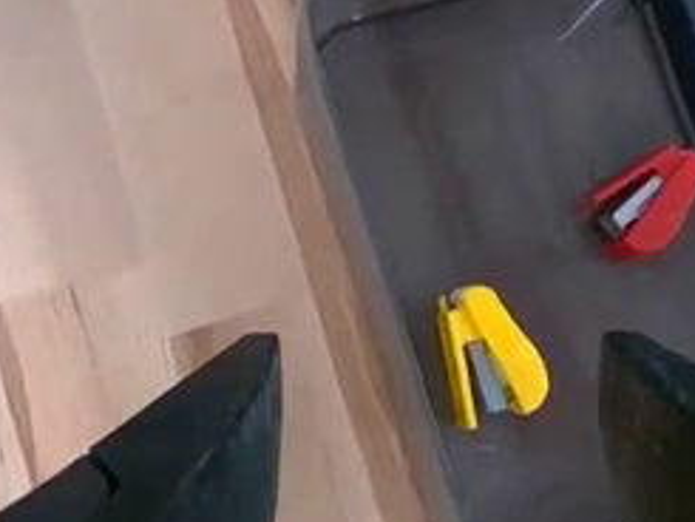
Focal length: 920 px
Query: After spinning the image a full circle, would the yellow stapler lie right or left of centre?
Result: Right
Query: Sliding the camera sideways to centre the yellow stapler, which way should it move, right or left?
Result: Right
